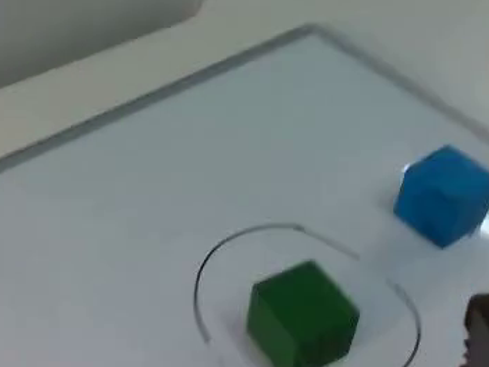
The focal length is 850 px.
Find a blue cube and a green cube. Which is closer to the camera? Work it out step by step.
Blue cube: pixel (446, 195), depth ≈ 61.5 cm
Green cube: pixel (300, 317), depth ≈ 52.6 cm
Compare the depths: 52.6 < 61.5
Closer to the camera: green cube
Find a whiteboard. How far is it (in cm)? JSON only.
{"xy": [17, 303], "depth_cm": 58.7}
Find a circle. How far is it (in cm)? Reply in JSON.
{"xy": [263, 250], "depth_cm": 63.2}
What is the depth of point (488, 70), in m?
0.840
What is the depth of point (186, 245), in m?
0.633
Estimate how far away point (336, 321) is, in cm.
52.8
